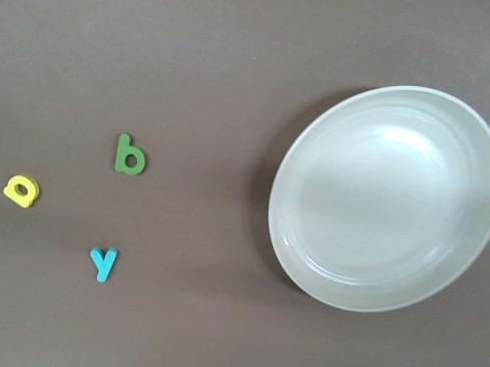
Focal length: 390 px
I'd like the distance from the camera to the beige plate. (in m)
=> 0.343
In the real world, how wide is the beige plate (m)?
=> 0.198
